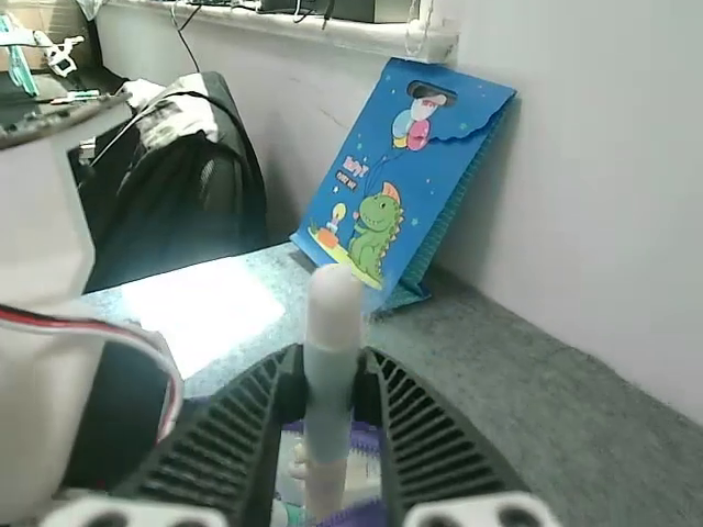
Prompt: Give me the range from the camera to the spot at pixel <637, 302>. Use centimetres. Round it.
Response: 44 cm

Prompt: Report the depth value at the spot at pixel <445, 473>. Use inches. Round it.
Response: 3 in

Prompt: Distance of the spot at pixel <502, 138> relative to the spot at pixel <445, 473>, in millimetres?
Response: 476 mm

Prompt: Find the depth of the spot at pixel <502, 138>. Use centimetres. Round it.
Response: 51 cm

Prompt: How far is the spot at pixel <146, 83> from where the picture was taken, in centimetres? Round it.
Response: 90 cm

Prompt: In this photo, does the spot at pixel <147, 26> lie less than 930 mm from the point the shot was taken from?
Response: no

